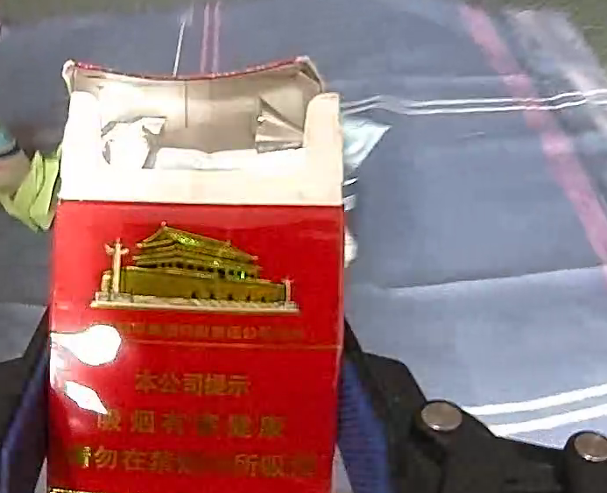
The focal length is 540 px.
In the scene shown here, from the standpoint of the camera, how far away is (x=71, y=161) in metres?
0.10

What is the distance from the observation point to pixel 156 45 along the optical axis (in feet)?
2.00

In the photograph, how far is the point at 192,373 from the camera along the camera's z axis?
0.10 m

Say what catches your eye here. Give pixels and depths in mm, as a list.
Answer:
- cigarette pack (194,310): 95 mm

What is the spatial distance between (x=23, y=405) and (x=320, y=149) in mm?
71

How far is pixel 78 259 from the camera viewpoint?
0.09m

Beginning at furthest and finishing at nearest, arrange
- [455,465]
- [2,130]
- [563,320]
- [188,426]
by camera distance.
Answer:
[2,130]
[563,320]
[188,426]
[455,465]

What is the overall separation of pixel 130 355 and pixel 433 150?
0.41 metres

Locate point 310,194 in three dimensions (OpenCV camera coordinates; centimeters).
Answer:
(0.1, -0.9, 10.0)

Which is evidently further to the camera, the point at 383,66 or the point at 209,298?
the point at 383,66

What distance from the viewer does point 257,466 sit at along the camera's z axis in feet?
0.32

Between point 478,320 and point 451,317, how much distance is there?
0.76 inches

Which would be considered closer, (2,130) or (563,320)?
(563,320)

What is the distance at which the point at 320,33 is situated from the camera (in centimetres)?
61.2

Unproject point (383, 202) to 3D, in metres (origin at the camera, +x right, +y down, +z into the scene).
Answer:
(0.064, -0.033, 0.424)

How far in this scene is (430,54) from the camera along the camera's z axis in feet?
1.87

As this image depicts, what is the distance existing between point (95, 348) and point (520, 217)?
38.4 cm

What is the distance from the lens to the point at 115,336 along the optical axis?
0.304 feet
